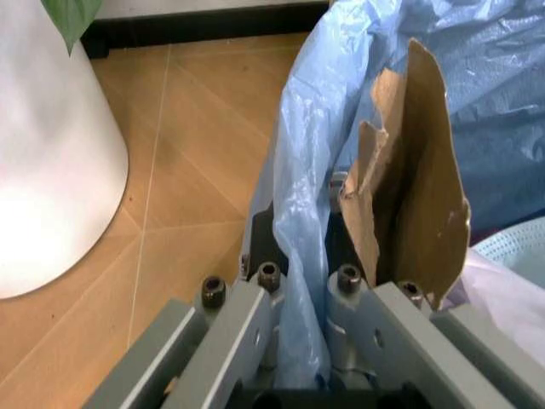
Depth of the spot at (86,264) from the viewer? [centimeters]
48.6 centimeters
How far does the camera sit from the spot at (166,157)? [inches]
23.0 inches
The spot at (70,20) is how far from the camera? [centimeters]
19.5 centimeters
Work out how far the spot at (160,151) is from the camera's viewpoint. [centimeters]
59.1 centimeters
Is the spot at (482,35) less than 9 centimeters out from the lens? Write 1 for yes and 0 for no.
0
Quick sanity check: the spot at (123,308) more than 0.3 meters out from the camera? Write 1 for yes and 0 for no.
1
